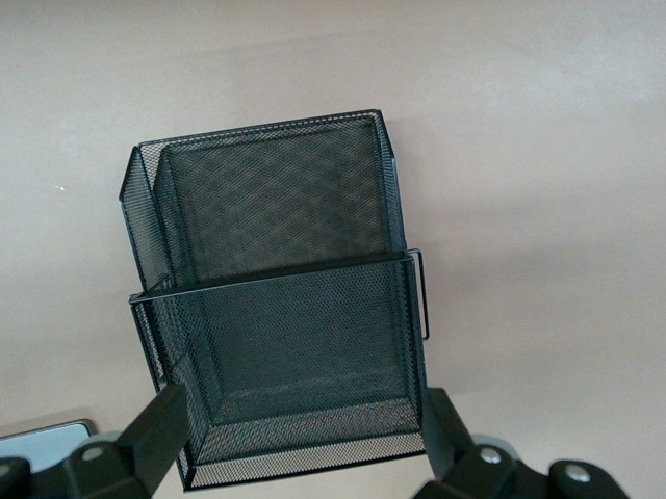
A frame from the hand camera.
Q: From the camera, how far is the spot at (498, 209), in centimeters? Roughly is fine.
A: Close to 50 centimeters.
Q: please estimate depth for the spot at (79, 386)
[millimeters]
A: Close to 520 millimeters.
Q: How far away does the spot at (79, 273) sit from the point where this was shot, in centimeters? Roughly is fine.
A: I'd say 49 centimeters.
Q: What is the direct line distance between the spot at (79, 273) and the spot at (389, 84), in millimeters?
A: It's about 434 millimeters.
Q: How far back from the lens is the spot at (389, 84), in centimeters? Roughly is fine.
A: The depth is 46 centimeters.
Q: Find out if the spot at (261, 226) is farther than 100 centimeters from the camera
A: no
